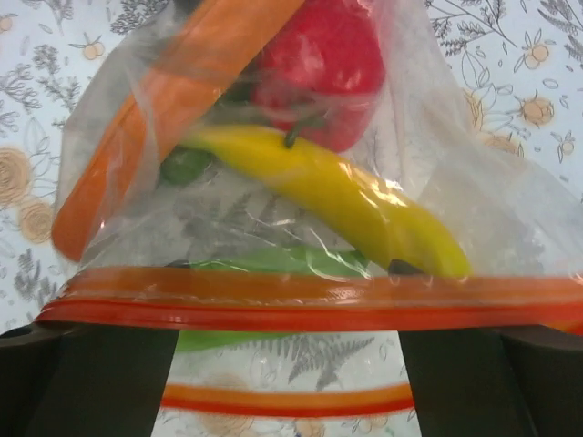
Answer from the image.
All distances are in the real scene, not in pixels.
distance from point (465, 66) to point (489, 421)	22.5 cm.
foreground pick, point (489, 421) vs point (54, 111)	Point (489, 421).
range to point (290, 231)	21.6 cm.
depth at point (49, 241)	24.0 cm.
